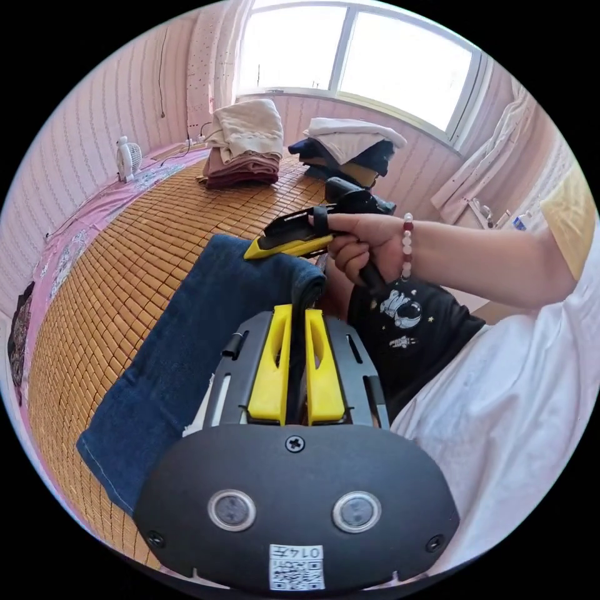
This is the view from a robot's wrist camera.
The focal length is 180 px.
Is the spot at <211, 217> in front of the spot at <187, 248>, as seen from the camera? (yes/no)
no
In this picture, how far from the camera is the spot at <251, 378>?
3 in
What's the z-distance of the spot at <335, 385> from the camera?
3 in
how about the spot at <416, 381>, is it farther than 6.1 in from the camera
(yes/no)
yes
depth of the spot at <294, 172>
26 in
